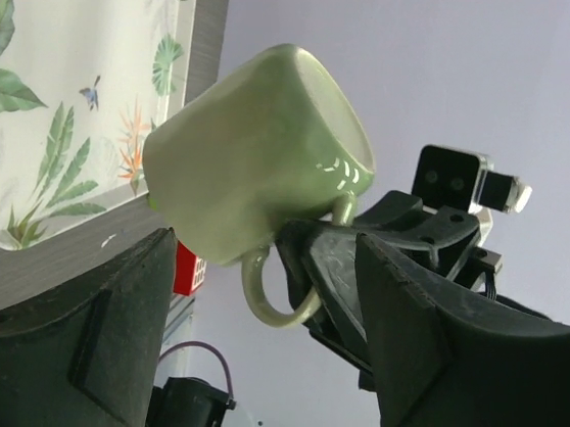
Q: The leaf-print tray located at (82, 12) would vanish from the frame earliest under a pan in which direction, right or left?
A: right
Q: Turning the photo upside down by spinning it 180 degrees, on which side would the leaf-print tray located at (82, 12) appear, right or left?
A: right
